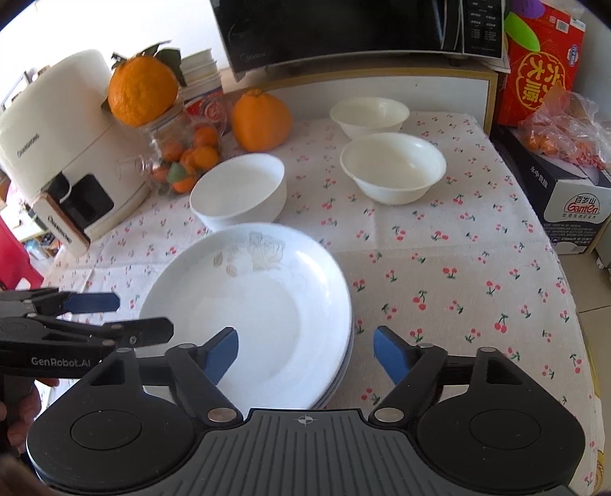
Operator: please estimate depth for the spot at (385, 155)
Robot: 0.321 m
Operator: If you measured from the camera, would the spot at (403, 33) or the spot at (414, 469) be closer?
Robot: The spot at (414, 469)
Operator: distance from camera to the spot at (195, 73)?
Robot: 0.359 m
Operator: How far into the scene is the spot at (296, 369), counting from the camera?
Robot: 0.199 m
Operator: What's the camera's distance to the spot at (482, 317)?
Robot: 0.203 m
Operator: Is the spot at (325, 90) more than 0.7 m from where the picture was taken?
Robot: No
